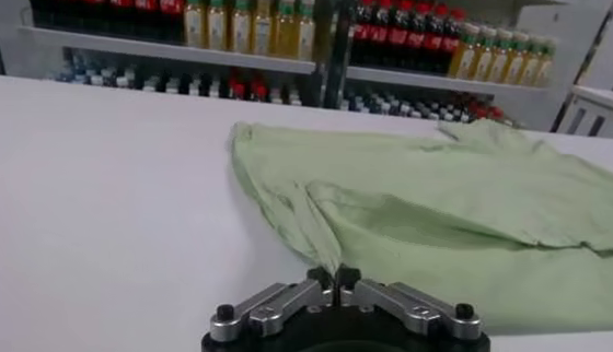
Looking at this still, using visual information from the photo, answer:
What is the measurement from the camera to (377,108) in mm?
1407

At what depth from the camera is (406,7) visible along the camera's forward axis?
1262 millimetres

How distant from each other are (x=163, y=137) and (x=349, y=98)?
1159 mm

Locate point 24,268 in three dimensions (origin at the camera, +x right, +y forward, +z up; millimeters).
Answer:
(-184, 235, -60)

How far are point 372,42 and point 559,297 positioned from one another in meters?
1.159

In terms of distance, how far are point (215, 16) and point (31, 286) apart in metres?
1.096

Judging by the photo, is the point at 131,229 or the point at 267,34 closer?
the point at 131,229

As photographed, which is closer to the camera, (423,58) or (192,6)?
(192,6)

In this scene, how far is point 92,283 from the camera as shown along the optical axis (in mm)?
233

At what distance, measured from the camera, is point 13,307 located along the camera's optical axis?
0.209m

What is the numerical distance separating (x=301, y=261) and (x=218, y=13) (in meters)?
1.078

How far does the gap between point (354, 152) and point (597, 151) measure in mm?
500

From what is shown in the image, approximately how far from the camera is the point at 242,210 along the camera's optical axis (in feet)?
1.071

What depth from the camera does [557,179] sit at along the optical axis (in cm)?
47.8

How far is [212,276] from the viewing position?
253mm

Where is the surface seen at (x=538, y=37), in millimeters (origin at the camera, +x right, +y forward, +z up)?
(890, 1380, 531)

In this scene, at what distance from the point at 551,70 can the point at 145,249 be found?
1.684 meters

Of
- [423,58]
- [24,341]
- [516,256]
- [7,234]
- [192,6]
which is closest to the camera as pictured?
[24,341]

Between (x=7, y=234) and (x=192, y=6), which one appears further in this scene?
(x=192, y=6)

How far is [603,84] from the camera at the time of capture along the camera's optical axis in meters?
2.230

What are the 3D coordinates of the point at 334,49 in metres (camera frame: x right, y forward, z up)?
(0.089, 1.162, 0.402)

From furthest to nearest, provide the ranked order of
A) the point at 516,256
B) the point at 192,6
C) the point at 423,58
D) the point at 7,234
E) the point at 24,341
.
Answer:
the point at 423,58
the point at 192,6
the point at 516,256
the point at 7,234
the point at 24,341

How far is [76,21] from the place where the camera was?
1103 mm
